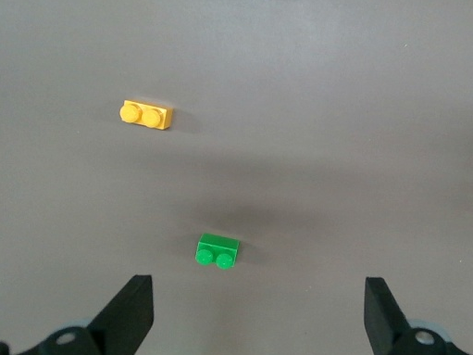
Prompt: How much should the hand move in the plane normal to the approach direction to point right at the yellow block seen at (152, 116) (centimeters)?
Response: Shift 18.0 cm left and 7.7 cm up.

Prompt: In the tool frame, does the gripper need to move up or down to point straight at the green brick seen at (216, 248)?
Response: Go down.

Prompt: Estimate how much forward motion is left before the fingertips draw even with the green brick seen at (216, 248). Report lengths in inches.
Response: The green brick seen at (216, 248): 15.6 in.

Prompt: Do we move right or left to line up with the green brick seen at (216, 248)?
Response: I'm going with left.

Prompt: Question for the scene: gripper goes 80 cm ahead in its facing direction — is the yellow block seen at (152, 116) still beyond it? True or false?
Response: False

